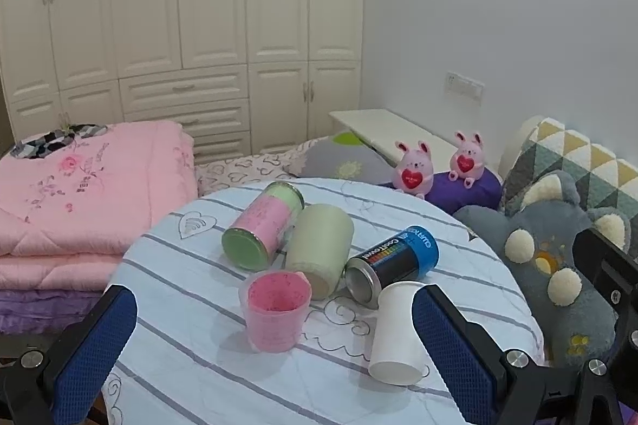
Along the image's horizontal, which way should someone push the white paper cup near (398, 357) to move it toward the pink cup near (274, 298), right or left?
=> left
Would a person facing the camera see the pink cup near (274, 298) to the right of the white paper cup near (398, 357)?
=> yes
